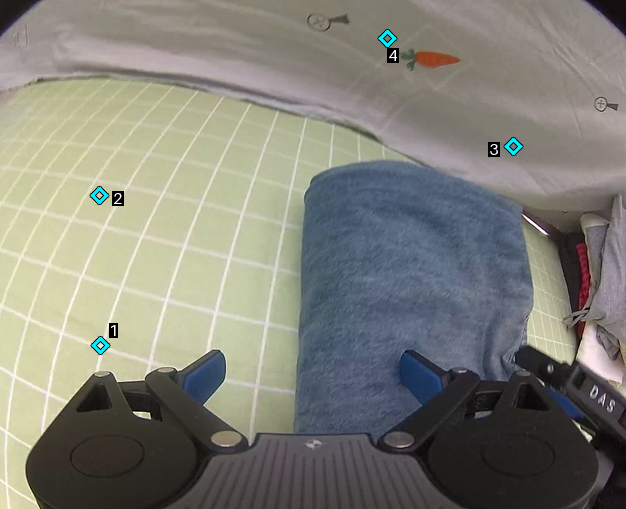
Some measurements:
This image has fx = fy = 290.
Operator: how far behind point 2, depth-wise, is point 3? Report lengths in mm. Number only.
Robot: 156
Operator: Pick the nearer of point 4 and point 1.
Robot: point 1
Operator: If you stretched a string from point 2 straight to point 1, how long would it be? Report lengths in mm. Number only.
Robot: 122
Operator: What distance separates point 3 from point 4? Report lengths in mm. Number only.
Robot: 251
